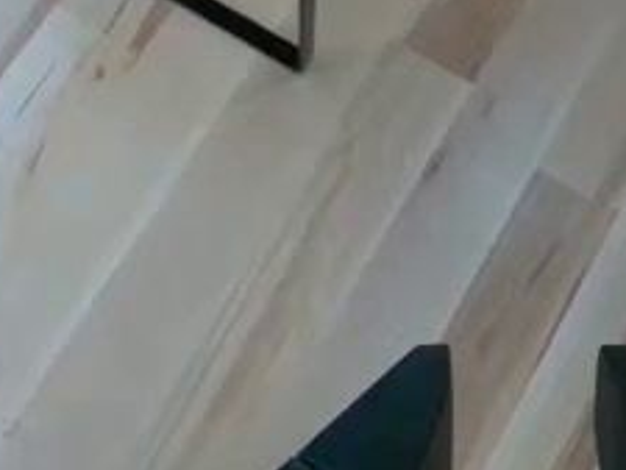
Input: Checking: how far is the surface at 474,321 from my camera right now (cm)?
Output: 39.3 cm, roughly.
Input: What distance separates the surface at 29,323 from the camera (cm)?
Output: The depth is 39.5 cm.
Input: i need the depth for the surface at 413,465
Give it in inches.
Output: Close to 2.9 in.
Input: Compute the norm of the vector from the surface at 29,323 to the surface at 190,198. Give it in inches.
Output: That's roughly 3.3 in.
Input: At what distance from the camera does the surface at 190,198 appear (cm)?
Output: Roughly 40.4 cm from the viewpoint.
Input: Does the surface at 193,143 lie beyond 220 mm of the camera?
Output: Yes.
